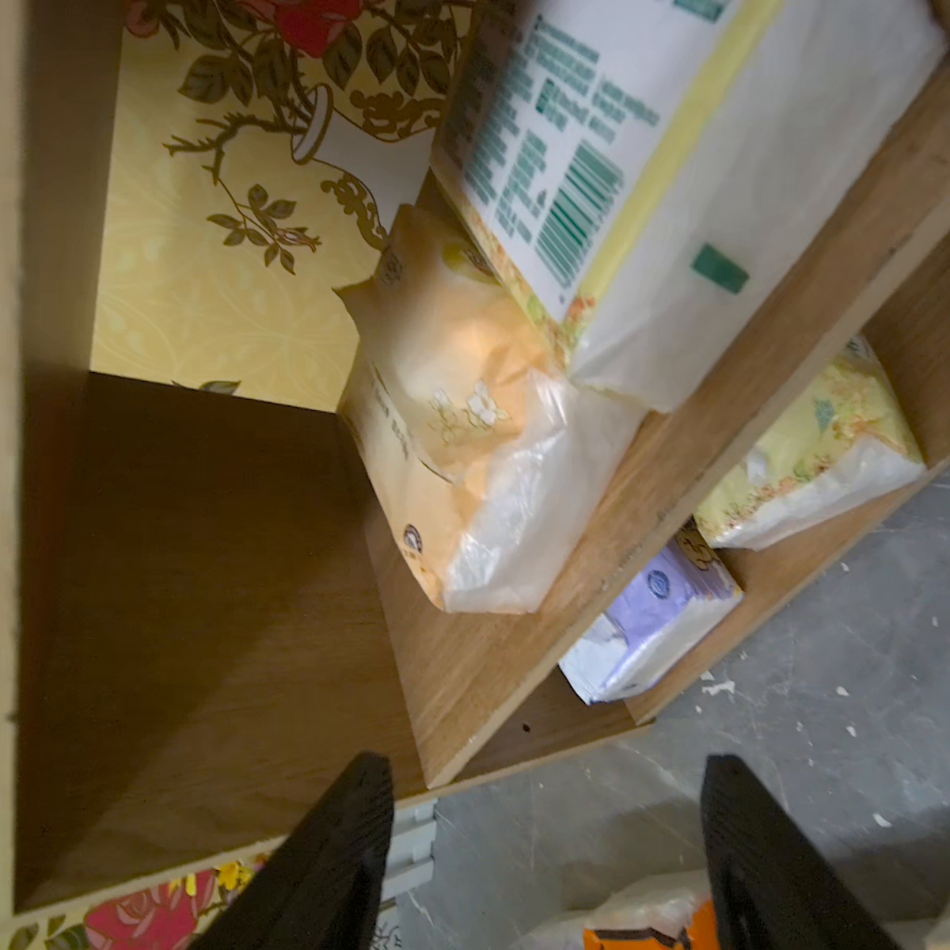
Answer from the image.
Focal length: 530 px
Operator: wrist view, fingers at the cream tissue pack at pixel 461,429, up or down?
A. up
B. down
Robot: A
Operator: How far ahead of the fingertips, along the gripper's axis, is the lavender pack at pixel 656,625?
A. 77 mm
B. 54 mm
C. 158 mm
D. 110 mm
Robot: C
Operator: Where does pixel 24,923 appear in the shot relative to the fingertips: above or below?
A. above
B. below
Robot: B
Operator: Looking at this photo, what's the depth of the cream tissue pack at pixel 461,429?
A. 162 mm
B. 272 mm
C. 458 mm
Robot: A
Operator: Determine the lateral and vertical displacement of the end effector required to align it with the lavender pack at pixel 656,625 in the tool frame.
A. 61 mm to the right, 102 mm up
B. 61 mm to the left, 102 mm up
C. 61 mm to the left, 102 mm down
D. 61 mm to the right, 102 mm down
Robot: D
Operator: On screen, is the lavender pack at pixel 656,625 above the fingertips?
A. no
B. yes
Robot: B
